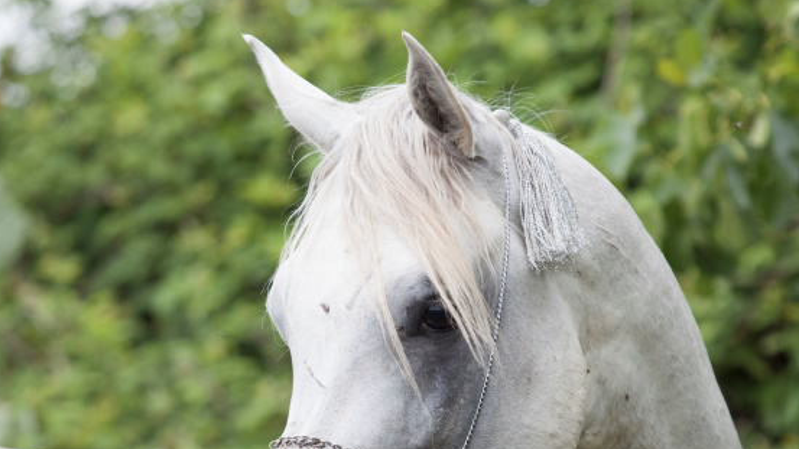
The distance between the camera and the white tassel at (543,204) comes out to 1.4m.
